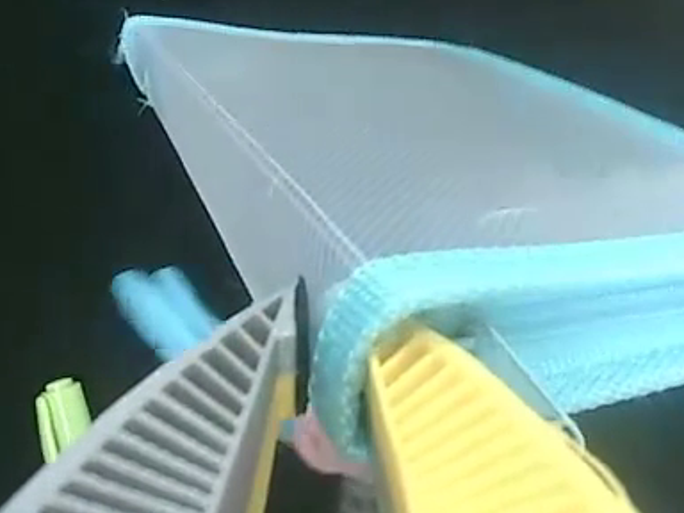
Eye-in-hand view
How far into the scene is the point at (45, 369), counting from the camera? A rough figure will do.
The point at (45, 369) sits 11 in from the camera.
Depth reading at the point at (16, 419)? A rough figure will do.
Judging by eye, the point at (16, 419) is 11 in from the camera.
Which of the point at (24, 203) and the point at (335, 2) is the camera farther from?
In this photo, of the point at (24, 203) and the point at (335, 2), the more distant one is the point at (335, 2).
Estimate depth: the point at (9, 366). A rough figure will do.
Relative to the camera, the point at (9, 366) sits at a depth of 11 in.
